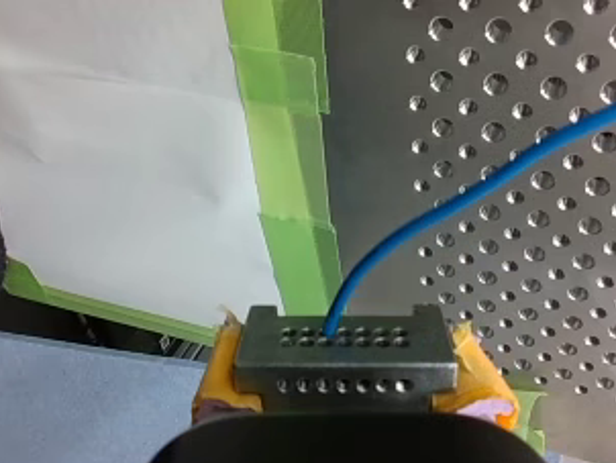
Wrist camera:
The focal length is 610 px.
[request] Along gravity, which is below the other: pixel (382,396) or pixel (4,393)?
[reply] Pixel (4,393)
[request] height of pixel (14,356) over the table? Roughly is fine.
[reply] ~4 cm
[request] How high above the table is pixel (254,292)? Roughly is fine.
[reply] ~0 cm
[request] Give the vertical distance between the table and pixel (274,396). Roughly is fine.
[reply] ~16 cm
